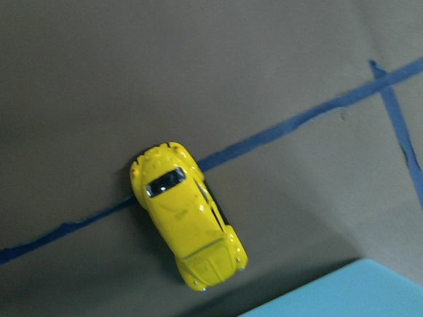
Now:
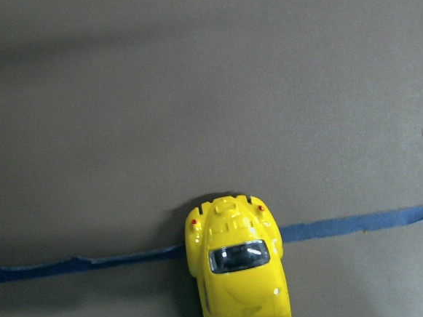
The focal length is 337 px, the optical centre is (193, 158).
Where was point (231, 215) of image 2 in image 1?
[156, 157]
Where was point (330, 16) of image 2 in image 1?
[186, 0]
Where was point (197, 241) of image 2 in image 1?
[138, 182]
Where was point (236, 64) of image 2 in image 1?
[131, 54]
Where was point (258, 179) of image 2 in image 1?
[174, 130]
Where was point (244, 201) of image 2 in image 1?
[165, 147]
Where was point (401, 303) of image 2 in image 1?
[309, 189]
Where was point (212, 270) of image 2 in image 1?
[150, 196]
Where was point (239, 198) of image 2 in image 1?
[161, 146]
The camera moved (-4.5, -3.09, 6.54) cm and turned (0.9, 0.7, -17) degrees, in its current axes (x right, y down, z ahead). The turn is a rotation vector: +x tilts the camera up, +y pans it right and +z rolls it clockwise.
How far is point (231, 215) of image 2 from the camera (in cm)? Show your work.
Match in image 1: (156, 157)
Lens distortion: small
Without the rotation = (156, 157) rotated by (-0.9, -0.7, 17) degrees = (153, 151)
Disparity in x = 153 - 231 = -78 px
Pixels from centre = 153 - 193 = -40 px
Depth = (focal length * move right - pixels from centre * move ahead) / disparity = (337 * (-4.5) - (-40) * 6.54) / (-78) = (-1516.5 - (-261.6)) / (-78) = -1254.9 / (-78) = 16.1 cm
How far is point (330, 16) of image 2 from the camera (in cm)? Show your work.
Match in image 1: (186, 0)
Lens distortion: small
Without the rotation = (186, 0) rotated by (-0.9, -0.7, 17) degrees = (227, 11)
Disparity in x = 227 - 330 = -103 px
Pixels from centre = 227 - 193 = 34 px
Depth = (focal length * move right - pixels from centre * move ahead) / disparity = (337 * (-4.5) - 34 * 6.54) / (-103) = (-1516.5 - 222.36) / (-103) = -1738.86 / (-103) = 16.9 cm
